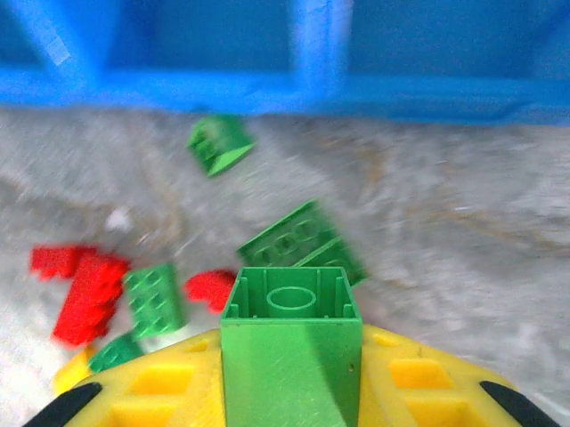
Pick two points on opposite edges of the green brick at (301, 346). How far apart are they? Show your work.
Physical size ≈ 3.2 cm
Opposite edges: (221, 346), (361, 346)
Apparent size = 361 − 221 = 140 px
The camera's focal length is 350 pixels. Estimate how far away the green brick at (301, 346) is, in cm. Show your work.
Depth = focal length × physical size ÷ apparent size = 350 × 3.2 ÷ 140 = 8.0 cm
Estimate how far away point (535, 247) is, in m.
0.23
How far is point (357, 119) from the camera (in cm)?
25.3
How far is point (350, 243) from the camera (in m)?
0.25
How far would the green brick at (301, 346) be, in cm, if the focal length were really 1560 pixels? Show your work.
Depth = focal length × physical size ÷ apparent size = 1560 × 3.2 ÷ 140 = 35.7 cm
